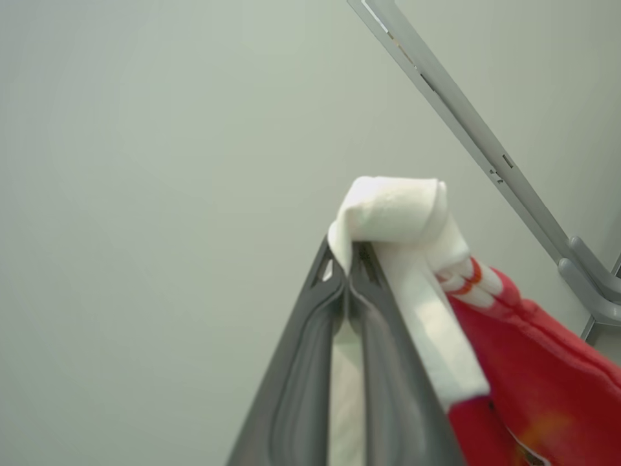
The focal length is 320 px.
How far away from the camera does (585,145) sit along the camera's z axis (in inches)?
28.54

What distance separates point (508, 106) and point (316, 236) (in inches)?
21.19

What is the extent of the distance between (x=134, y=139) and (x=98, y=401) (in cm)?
34.6

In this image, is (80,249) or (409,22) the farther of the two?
(409,22)

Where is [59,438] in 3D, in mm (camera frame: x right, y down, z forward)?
(-317, 259, 392)

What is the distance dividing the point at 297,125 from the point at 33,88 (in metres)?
0.344

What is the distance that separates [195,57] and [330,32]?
23.0 cm

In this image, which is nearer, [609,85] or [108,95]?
[108,95]

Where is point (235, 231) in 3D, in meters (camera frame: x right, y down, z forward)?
(-0.109, -0.002, 0.478)

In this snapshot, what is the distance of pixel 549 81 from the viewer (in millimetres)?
704

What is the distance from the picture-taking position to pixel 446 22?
0.625 meters

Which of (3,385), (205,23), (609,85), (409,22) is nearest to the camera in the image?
(3,385)

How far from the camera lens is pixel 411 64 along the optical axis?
23.67 inches

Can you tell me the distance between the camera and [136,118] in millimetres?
439

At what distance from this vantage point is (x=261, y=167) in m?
0.495

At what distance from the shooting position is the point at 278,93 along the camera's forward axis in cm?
51.0

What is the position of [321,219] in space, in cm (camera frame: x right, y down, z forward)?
(2.0, -2.3, 52.2)

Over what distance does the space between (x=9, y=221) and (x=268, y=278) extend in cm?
33.0

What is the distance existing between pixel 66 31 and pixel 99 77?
7.0 centimetres

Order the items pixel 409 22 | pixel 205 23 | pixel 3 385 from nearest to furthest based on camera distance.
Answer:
1. pixel 3 385
2. pixel 205 23
3. pixel 409 22

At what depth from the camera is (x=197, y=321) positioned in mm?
453

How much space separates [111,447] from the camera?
16.14 inches

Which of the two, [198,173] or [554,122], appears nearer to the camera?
[198,173]
